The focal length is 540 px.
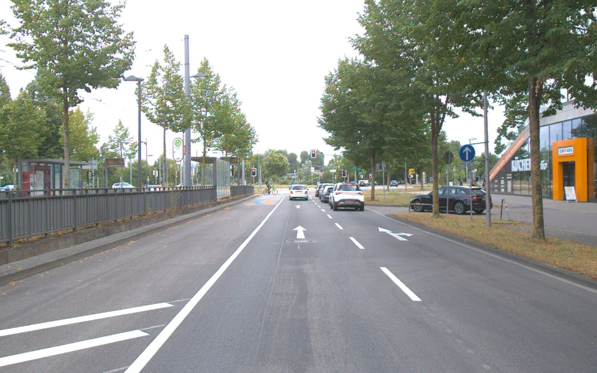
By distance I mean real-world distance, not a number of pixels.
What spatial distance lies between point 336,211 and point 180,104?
426 inches

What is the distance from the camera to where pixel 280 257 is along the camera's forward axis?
11513mm

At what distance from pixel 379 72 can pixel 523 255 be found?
13506mm

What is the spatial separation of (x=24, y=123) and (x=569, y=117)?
1416 inches

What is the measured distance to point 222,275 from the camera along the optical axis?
9.12 m

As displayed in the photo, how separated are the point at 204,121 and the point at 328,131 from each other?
1545cm

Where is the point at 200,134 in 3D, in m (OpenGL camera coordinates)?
(-5.94, 3.00, -32.70)

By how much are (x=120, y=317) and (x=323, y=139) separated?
1859 inches

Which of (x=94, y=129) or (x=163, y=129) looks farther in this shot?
(x=94, y=129)

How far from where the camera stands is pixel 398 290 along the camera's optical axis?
7.96 m

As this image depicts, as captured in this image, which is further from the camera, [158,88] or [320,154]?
[320,154]

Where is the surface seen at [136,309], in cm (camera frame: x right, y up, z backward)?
(-198, -143, -664)

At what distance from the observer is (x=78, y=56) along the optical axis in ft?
40.6

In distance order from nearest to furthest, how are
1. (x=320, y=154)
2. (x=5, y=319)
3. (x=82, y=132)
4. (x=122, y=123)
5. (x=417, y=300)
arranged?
(x=5, y=319)
(x=417, y=300)
(x=82, y=132)
(x=122, y=123)
(x=320, y=154)

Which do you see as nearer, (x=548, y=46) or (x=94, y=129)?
(x=548, y=46)

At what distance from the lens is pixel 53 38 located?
12702 millimetres

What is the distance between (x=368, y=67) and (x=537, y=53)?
10.1 metres

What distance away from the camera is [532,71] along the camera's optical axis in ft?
39.8

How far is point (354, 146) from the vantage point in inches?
2030

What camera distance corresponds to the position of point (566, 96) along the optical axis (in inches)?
607

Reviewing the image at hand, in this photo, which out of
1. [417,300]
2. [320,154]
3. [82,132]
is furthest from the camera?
[320,154]

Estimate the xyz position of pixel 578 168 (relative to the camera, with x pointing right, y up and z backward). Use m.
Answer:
(18.62, 1.10, -35.51)

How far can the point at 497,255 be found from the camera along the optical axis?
39.9 feet
